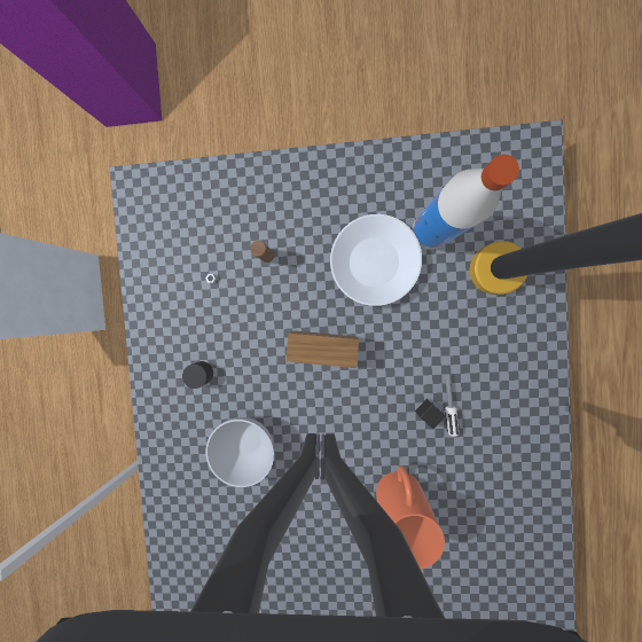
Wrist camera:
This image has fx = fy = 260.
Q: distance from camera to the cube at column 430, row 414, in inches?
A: 17.8 in
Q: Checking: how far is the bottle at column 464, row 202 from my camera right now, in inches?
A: 12.1 in
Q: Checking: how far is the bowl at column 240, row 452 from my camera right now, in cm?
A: 50.3 cm
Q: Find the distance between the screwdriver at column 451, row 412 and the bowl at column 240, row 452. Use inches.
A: 15.6 in
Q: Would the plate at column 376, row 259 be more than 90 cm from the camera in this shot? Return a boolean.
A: false
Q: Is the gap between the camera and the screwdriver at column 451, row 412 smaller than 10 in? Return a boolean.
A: false
